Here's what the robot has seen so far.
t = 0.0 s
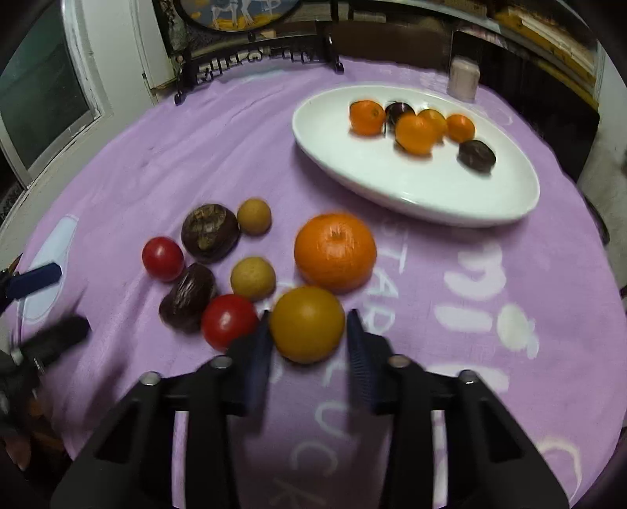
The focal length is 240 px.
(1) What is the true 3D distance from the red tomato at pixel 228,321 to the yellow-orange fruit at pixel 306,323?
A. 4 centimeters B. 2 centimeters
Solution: A.
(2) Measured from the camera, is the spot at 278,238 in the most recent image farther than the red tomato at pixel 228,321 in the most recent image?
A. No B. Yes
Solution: B.
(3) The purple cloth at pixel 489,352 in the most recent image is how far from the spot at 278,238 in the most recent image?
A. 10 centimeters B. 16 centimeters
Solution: B.
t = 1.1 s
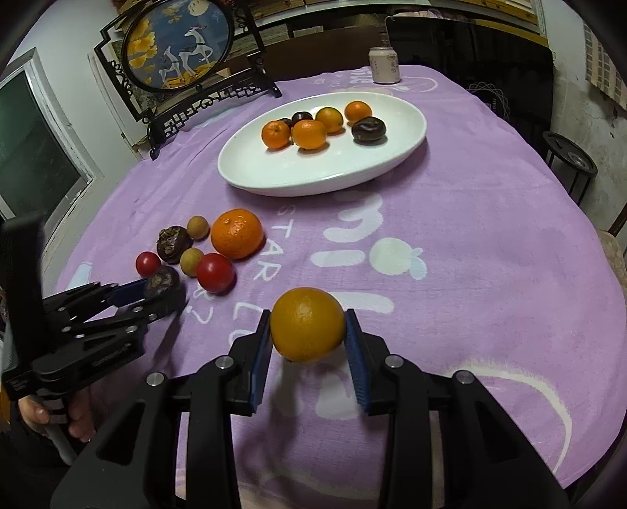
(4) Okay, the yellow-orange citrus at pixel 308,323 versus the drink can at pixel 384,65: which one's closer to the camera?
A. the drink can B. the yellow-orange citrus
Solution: B.
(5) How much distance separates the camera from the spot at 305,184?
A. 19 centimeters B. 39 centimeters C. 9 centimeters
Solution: A.
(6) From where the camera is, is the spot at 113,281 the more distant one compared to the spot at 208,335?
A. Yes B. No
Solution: A.
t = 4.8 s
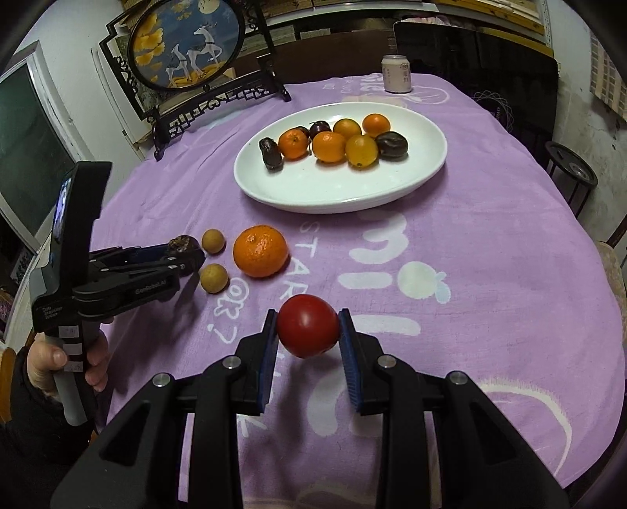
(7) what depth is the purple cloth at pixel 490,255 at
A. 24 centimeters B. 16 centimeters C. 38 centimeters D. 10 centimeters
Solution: B.
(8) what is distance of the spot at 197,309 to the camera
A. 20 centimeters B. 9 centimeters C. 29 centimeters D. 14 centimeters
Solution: A.
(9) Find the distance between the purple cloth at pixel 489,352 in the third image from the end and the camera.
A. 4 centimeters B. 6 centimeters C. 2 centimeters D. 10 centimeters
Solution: D.
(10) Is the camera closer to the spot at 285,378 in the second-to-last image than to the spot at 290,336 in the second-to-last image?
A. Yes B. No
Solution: B.
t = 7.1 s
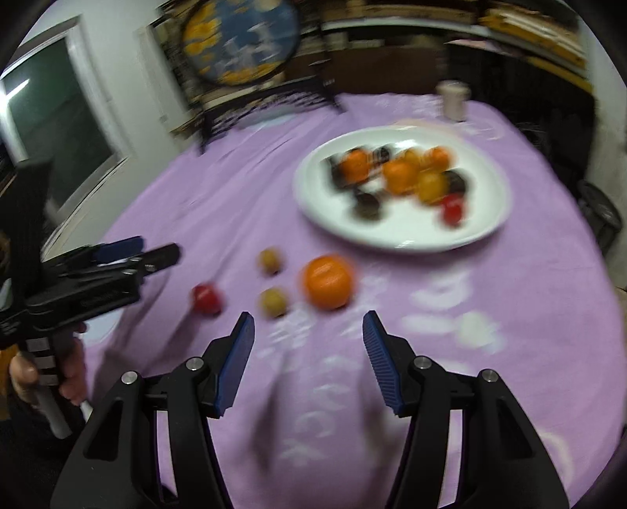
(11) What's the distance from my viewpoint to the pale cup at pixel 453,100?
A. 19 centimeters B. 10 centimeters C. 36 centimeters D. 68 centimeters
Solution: C.
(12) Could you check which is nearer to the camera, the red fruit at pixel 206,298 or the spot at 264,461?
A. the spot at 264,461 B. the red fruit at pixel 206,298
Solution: A.
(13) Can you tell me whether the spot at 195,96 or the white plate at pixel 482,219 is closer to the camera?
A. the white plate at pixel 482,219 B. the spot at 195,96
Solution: A.
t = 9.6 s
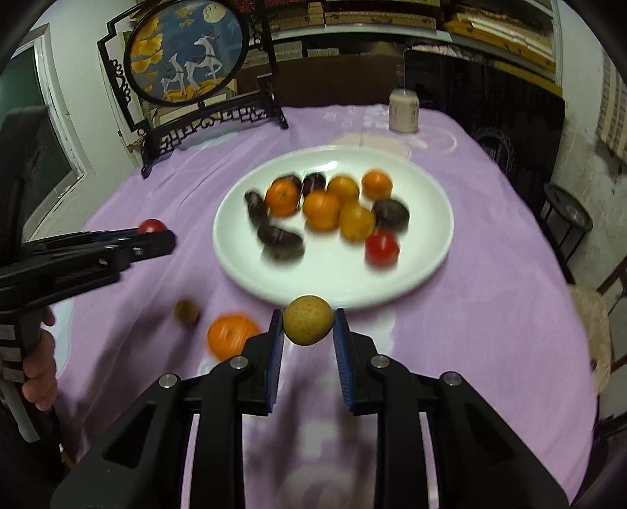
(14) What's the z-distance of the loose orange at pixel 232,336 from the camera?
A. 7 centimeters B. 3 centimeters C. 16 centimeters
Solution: C.
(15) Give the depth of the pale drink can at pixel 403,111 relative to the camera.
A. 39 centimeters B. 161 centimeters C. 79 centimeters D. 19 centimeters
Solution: A.
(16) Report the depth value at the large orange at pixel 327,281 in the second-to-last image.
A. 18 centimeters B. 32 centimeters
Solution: A.
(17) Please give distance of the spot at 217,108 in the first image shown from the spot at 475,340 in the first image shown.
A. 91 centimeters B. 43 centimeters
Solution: B.
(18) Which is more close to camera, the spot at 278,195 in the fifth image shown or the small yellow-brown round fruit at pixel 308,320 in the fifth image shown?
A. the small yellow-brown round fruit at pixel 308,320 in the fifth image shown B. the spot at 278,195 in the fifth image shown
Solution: A.
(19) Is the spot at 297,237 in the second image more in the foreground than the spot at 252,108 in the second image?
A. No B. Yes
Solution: B.
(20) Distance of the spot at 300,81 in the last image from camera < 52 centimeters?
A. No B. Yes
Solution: A.
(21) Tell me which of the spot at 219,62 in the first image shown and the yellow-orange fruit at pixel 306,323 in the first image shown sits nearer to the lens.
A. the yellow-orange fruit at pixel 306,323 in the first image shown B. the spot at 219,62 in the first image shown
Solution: A.
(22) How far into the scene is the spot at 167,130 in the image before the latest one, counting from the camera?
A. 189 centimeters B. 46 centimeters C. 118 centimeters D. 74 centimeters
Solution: C.
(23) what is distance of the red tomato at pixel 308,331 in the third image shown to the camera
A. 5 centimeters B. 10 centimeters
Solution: B.
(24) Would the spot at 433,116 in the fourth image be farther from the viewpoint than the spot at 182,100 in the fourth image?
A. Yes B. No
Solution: B.
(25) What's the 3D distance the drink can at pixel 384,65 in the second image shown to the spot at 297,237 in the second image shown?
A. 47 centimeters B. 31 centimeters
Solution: A.
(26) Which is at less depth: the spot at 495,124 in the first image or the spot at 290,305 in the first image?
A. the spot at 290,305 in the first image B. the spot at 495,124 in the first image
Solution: A.
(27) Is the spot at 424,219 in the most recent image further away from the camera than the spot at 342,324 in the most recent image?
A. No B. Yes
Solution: B.
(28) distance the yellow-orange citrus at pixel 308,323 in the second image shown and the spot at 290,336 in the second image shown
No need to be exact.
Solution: 1 centimeter
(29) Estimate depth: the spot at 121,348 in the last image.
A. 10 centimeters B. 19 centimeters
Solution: B.
